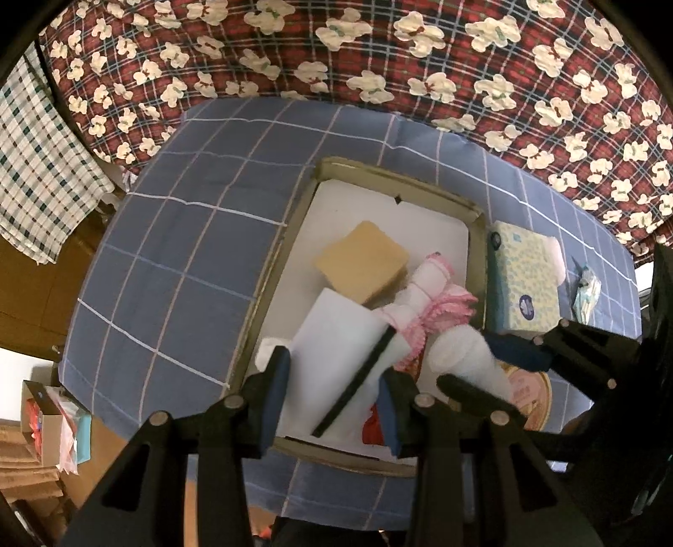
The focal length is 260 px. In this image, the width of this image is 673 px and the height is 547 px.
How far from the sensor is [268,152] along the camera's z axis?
318 millimetres

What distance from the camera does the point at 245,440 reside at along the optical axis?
0.064 meters

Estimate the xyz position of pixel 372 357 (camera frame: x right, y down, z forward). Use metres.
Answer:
(0.015, 0.025, 0.088)

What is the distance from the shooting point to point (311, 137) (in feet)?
1.085

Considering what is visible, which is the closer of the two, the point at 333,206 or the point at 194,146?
the point at 333,206

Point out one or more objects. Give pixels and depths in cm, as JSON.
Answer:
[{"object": "gold-rimmed tray", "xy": [478, 248], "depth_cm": 24.2}, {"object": "blue checked tablecloth", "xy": [176, 261], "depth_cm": 25.9}, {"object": "tan sponge", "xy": [362, 262], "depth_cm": 20.5}]

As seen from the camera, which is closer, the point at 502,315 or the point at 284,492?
the point at 284,492

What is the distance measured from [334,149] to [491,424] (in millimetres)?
357

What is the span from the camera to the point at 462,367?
123 millimetres

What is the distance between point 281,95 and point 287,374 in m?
0.478

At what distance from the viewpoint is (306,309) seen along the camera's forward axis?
0.241m

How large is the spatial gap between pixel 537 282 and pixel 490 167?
0.782ft

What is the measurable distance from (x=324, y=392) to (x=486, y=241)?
23.3cm

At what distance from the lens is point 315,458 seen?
17.3 centimetres

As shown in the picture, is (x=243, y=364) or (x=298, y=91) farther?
(x=298, y=91)

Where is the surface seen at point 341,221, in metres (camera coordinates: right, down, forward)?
(0.013, -0.072, 0.274)

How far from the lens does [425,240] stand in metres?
0.272

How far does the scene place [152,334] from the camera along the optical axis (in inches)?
9.06
